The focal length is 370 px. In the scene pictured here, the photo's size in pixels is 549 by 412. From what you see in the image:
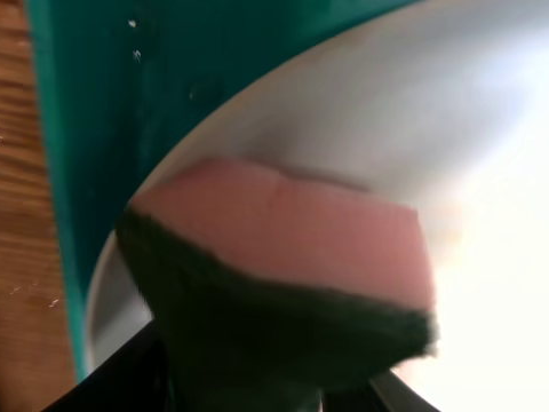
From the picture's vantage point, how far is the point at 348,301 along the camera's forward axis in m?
0.09

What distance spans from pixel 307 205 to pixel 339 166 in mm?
12

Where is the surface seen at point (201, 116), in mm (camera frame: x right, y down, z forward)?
(-17, -21, 85)

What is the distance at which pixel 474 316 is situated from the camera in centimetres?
11.2

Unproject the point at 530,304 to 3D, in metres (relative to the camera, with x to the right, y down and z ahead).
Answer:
(0.071, 0.028, 0.108)

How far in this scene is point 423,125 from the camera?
8.7 centimetres

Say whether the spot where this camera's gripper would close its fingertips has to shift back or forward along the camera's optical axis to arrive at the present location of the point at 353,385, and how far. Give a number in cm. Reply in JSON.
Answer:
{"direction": "back", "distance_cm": 2.5}

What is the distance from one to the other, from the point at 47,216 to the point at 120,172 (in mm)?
28

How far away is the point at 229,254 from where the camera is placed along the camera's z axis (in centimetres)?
9.0

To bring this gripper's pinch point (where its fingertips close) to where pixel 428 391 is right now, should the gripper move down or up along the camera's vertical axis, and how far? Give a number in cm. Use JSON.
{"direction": "down", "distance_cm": 2.7}

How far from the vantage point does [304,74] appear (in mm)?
81

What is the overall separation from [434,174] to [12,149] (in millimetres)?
106

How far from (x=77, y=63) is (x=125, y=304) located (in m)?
0.07

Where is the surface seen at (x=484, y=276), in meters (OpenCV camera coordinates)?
(0.057, 0.019, 0.106)

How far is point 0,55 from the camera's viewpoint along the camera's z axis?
0.258 ft

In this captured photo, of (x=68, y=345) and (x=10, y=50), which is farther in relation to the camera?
(x=68, y=345)

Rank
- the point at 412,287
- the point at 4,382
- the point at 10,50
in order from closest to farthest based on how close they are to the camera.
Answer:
the point at 10,50 < the point at 412,287 < the point at 4,382

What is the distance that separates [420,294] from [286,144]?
56mm

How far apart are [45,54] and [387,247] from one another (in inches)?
3.70

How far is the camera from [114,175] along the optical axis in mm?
92

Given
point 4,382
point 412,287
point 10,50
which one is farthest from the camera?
point 4,382

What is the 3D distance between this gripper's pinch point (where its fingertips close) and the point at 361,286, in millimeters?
34

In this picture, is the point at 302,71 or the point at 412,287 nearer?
the point at 302,71

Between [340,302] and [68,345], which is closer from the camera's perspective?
[340,302]

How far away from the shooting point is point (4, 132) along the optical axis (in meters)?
0.09

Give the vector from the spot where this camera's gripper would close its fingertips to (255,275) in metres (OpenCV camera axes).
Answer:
(0.004, -0.017, -0.006)

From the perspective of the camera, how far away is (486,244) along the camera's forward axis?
0.10 metres
